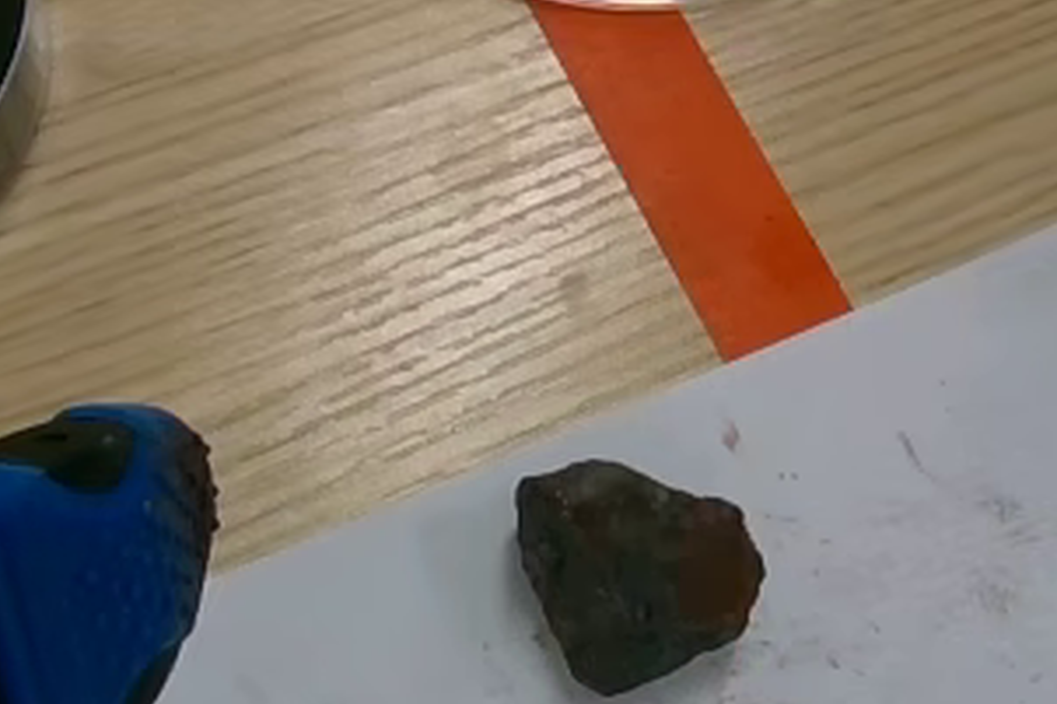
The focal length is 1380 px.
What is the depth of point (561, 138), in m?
0.18
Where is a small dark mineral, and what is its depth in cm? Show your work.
Location: (642, 569)
Edges: (539, 603), (739, 512)
Span in pixels = sqrt((739 - 539)**2 + (603 - 512)**2) = 220 px
True span ~ 2.5 cm
Distance = focal length * true span / span in pixels = 1380 * 2.5 / 220 = 15.7 cm
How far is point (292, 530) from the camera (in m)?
0.16
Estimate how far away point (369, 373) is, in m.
0.17
